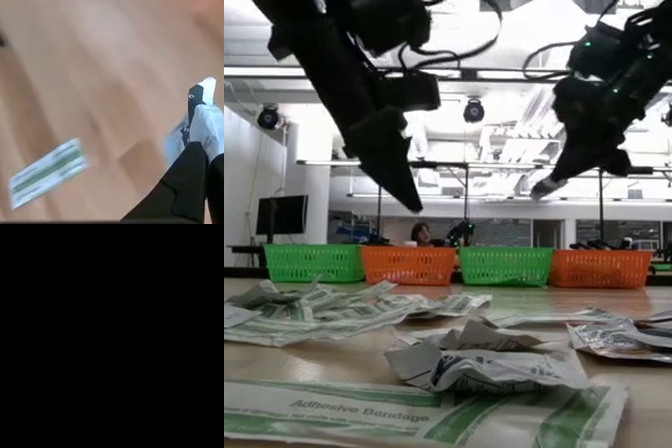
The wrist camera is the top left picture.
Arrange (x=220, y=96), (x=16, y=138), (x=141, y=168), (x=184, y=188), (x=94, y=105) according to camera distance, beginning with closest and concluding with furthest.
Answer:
(x=184, y=188)
(x=220, y=96)
(x=141, y=168)
(x=94, y=105)
(x=16, y=138)

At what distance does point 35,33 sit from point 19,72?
0.161 ft

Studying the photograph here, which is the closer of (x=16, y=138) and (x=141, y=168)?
(x=141, y=168)

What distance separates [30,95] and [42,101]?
1.8cm

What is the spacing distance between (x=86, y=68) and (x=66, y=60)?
30 millimetres

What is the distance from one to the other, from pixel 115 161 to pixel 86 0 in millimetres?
188

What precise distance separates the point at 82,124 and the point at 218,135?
9.05 inches

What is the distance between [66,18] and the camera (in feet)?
1.195

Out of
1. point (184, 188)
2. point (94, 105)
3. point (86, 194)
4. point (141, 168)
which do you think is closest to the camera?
point (184, 188)

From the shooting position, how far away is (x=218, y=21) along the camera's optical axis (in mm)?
269

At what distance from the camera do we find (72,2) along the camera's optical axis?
366 mm

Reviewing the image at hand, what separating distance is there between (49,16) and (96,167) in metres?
0.191

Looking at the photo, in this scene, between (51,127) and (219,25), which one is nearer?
(219,25)

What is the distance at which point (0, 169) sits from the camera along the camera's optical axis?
351mm

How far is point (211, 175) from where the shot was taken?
8.3cm

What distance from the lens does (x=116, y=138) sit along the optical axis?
11.49 inches

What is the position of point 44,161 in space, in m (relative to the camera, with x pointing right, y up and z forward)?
(-0.064, -0.049, 0.326)

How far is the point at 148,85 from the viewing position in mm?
289

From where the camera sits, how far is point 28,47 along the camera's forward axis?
381 mm

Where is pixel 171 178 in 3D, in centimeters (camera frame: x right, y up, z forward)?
(1.5, -1.6, 7.5)

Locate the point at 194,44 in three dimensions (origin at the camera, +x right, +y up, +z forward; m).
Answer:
(0.077, 0.063, 0.275)

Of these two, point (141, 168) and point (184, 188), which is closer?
point (184, 188)

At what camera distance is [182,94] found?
26.9 centimetres
